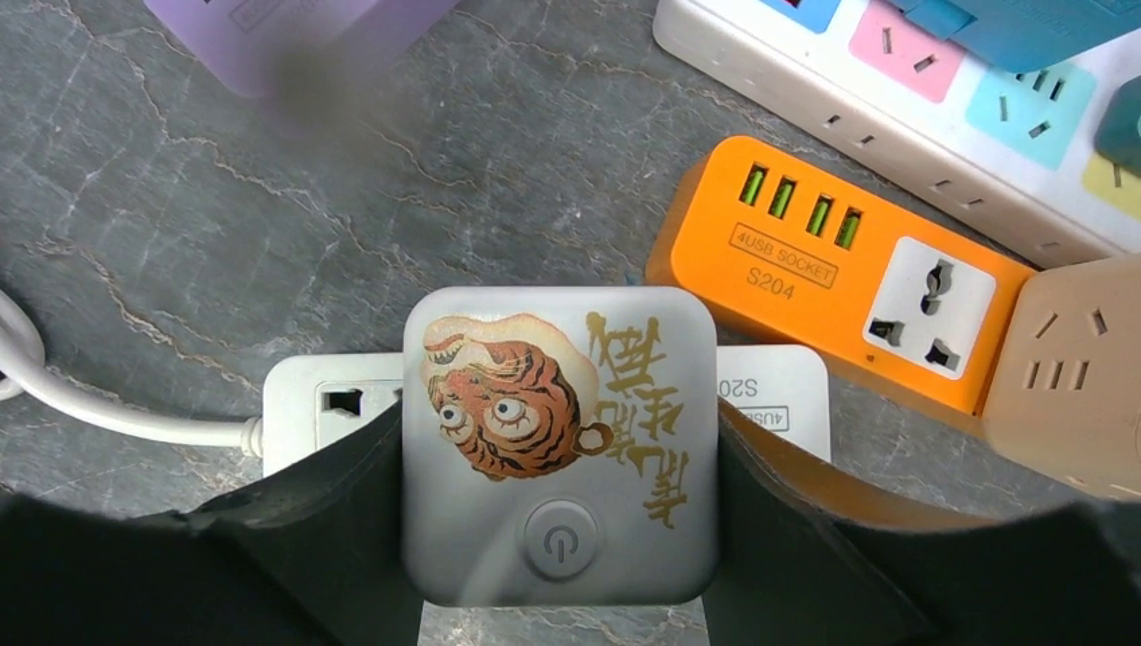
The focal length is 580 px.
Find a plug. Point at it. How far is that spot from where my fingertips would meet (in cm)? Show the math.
Where the fingertips would meet: pixel (563, 392), depth ≈ 14.9 cm
Plug: pixel (1063, 397), depth ≈ 14.3 cm
Forward = object depth − fingertip depth = 14.3 − 14.9 = -0.6 cm
Right of the fingertips ≈ 12.4 cm
Down from the fingertips ≈ 0.1 cm
Distance = √(forward² + right² + down²) = √((-0.6)² + 12.4² + 0.1²) = 12.4 cm
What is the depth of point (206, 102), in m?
0.18
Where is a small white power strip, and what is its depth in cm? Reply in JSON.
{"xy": [330, 390], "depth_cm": 15.8}
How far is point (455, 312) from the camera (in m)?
0.10
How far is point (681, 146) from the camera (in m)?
0.20
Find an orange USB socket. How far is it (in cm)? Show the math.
Location: (818, 268)
Edges: (812, 348), (879, 200)
Span in pixels = √((879 − 812)² + (348 − 200)²) = 162 px
Physical span ≈ 4.8 cm
Distance from the camera = focal length × physical span / span in pixels = 580 × 4.8 / 162 = 17.2 cm
